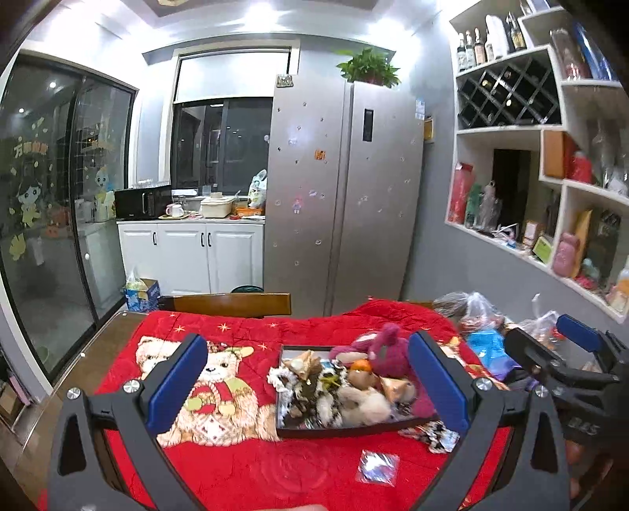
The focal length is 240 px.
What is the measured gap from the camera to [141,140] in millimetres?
1686

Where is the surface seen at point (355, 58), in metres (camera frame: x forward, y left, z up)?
(1.114, -0.306, 1.310)

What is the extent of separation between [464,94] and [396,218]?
0.869 m

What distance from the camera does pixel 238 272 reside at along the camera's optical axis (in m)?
1.853

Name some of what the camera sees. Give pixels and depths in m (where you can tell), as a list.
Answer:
- red bear-print cloth (252, 472)
- dark shallow tray (354, 431): 0.322 m
- magenta plush toy (387, 350): 0.398 m
- shiny foil packet (377, 466)

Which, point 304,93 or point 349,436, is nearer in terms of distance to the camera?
point 349,436

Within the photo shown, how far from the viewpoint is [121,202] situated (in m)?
1.535

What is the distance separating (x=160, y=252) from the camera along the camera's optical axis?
5.627 ft

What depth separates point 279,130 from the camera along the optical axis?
1.145 meters

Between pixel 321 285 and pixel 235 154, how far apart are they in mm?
1430

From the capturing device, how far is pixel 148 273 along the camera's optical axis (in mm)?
1767

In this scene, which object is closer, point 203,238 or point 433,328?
point 433,328

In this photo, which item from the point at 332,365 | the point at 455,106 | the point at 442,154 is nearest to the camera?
the point at 332,365

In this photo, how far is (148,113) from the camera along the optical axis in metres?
1.597

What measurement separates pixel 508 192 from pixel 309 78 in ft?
3.938

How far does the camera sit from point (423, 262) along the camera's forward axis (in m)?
1.373

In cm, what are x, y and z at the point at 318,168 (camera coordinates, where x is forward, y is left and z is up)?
(124.0, -5.6, 50.8)

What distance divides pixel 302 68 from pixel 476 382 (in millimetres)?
2378
